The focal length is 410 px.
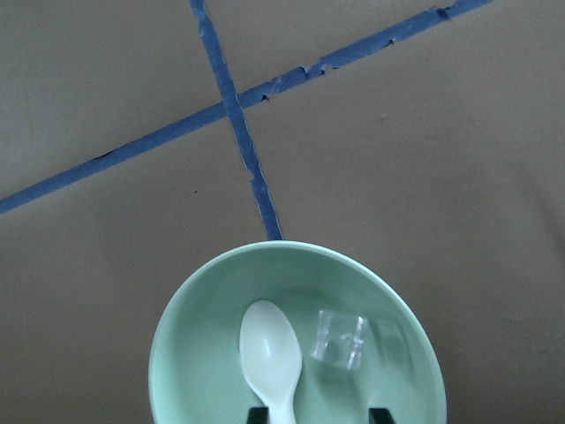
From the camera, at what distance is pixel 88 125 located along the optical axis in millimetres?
275

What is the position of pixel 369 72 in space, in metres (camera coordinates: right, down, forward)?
(0.048, -0.077, 0.229)

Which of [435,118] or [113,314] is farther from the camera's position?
[113,314]

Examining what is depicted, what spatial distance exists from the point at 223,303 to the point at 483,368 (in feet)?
0.46

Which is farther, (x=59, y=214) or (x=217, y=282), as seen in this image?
(x=59, y=214)

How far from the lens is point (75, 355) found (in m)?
0.28

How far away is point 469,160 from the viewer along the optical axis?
0.22 m

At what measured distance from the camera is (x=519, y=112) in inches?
8.26

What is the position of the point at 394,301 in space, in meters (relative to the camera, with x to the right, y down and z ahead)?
(0.048, 0.039, 0.176)

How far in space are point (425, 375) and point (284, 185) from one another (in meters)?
0.12

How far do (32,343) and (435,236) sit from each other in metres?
0.28

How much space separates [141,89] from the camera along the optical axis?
264 millimetres

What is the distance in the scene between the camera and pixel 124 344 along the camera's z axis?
0.876 ft

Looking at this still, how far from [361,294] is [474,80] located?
0.417 feet

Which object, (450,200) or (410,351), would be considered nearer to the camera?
(410,351)

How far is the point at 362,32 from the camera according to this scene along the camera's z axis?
230mm

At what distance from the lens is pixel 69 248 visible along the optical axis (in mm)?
278

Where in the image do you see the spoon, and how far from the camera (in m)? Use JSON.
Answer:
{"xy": [269, 354], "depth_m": 0.226}
